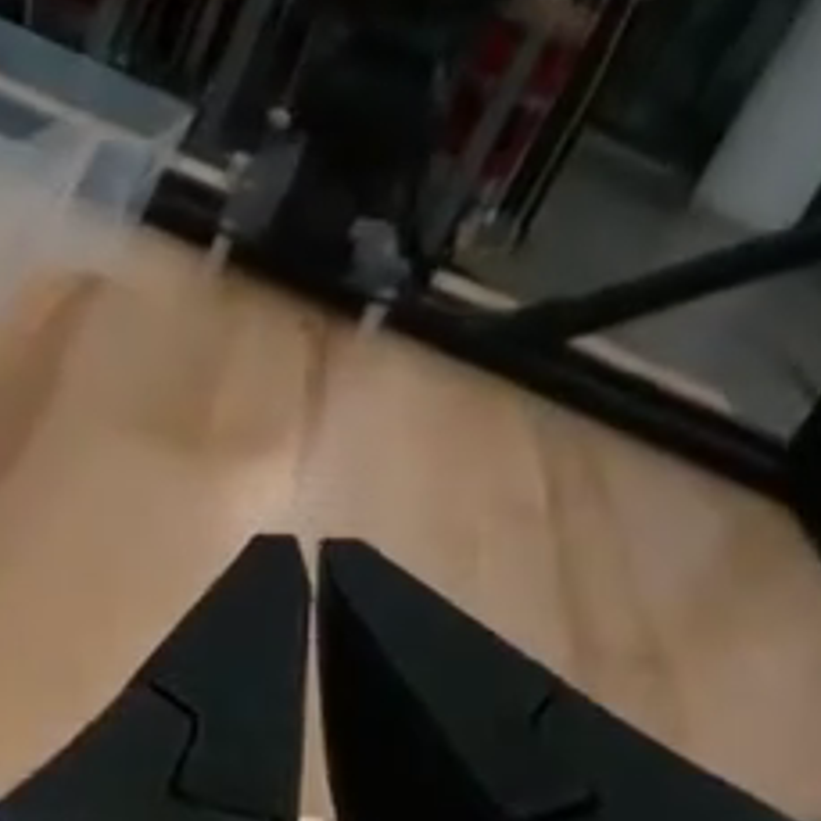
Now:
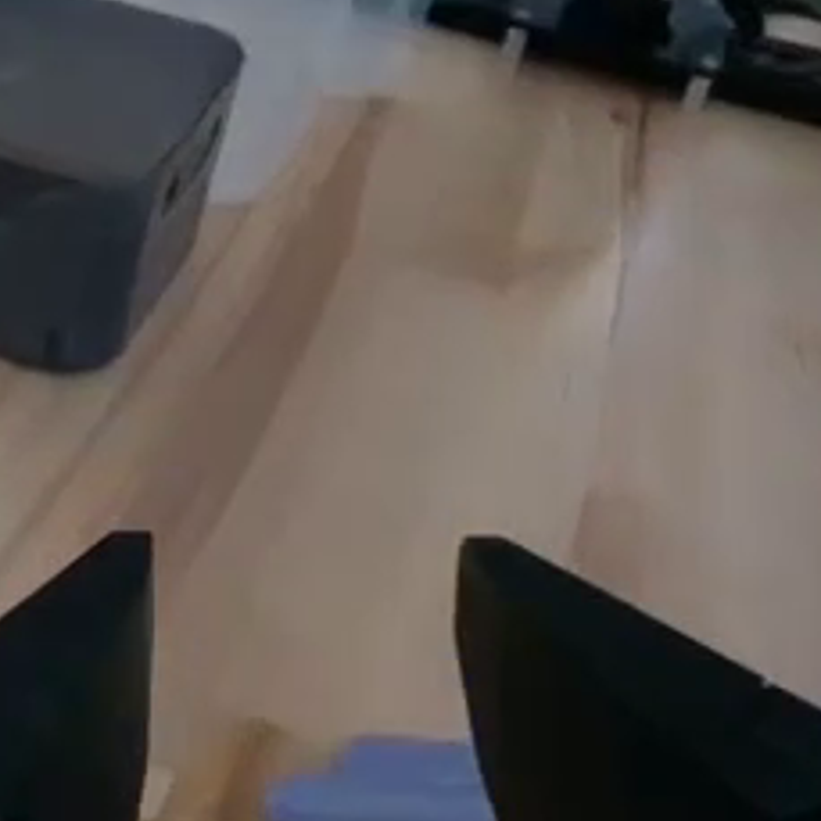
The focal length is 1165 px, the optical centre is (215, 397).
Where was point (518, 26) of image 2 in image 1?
[224, 234]
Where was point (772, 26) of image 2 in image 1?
[436, 278]
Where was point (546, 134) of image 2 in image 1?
[240, 330]
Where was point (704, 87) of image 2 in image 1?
[380, 313]
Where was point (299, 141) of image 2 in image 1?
[13, 298]
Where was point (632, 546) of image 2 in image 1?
hidden
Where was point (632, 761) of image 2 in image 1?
on the gripper
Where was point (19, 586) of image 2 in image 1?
out of view
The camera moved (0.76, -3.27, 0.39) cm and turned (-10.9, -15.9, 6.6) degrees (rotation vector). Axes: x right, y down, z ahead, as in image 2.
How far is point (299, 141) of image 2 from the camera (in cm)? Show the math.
Same point in image 1: (13, 298)
Lens distortion: small
With the camera's turn undone = (13, 298) rotated by (10.9, 15.9, -6.6) degrees = (314, 76)
Disparity in y = 76 - 141 = -65 px
Pixels from centre = 76 - 397 = -321 px
Depth = (focal length · move down - pixels from centre · move ahead) / disparity = (1165 · (-3.27) - (-321) · 0.39) / (-65) = (-3809.55 - (-125.19)) / (-65) = -3684.36 / (-65) = 56.7 cm
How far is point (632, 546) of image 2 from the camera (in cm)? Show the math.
Same point in image 1: hidden, so can't triangulate
Estimated depth ≈ 38.5 cm
